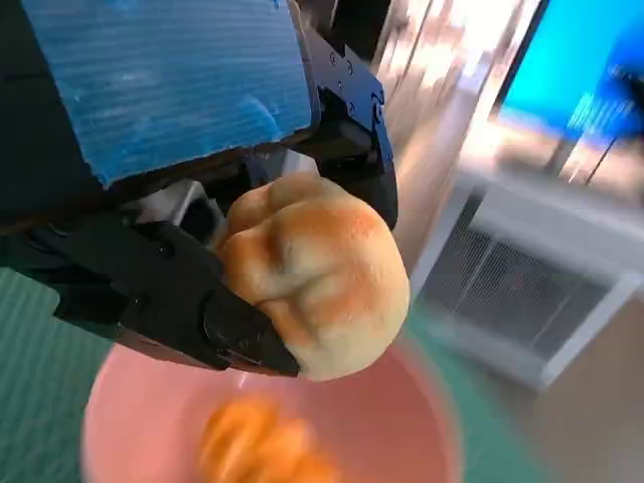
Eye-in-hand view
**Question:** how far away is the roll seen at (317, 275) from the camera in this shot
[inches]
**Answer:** 4.5

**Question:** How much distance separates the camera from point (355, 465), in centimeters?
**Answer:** 25.8

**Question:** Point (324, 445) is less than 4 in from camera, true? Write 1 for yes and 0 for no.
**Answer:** 0

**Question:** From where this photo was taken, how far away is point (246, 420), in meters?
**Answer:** 0.238

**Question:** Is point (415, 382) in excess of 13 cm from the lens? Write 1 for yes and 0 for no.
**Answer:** 1

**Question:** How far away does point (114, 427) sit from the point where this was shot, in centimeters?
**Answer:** 18.8

